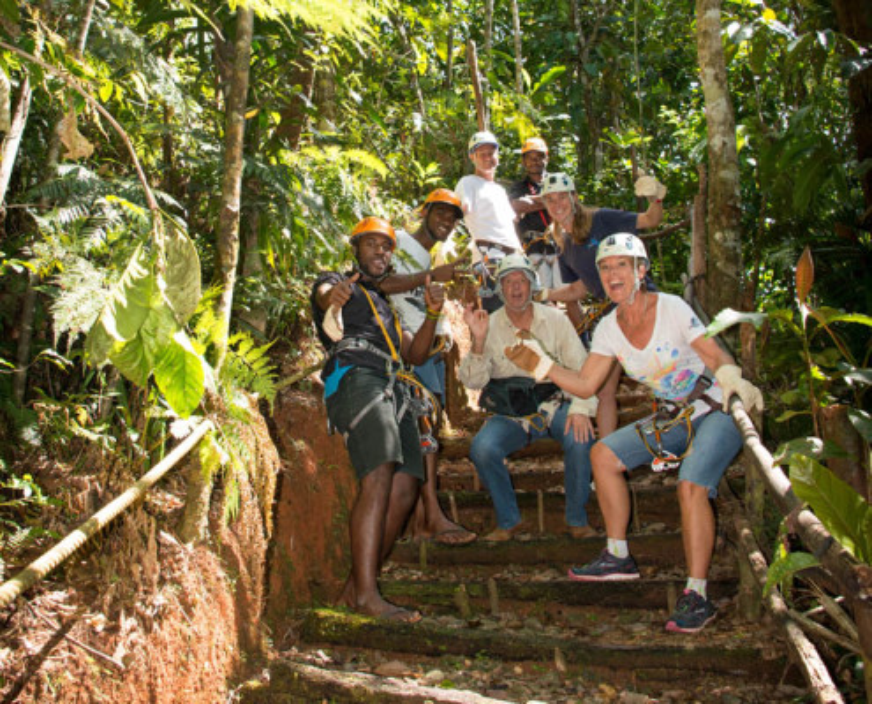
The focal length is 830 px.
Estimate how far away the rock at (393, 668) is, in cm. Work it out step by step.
Endpoints: (374, 669), (410, 669)
Physical size ≈ 18.6 cm
Size in pixels = 410 - 374 = 36 px
Depth = focal length · physical size / size in pixels = 830 · 18.6 / 36 = 428.8 cm
